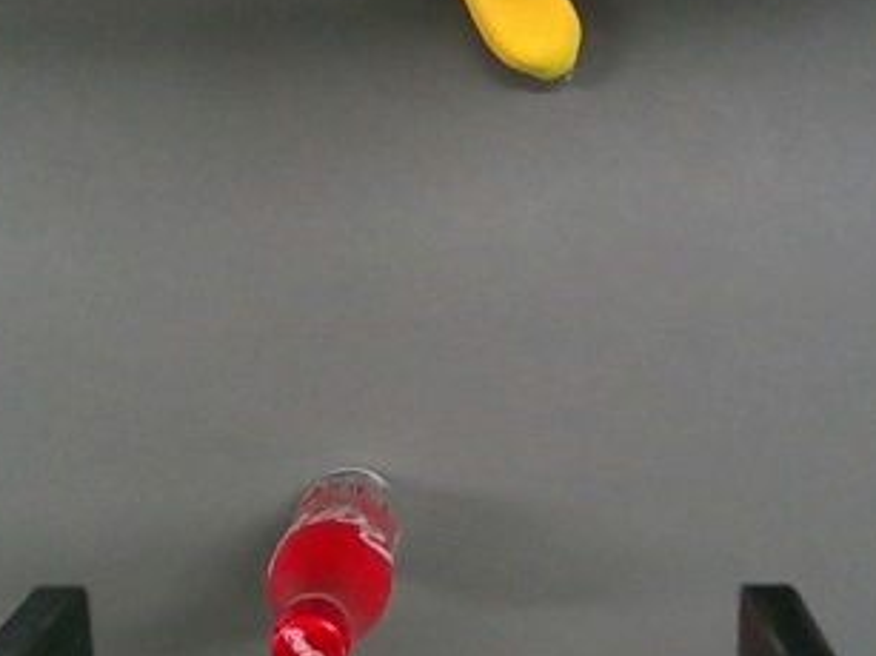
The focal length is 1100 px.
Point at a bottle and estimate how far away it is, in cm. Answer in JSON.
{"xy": [335, 557], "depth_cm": 44.1}
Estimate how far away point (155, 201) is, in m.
0.567
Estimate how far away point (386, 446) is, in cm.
57.0
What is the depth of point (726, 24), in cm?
57.9
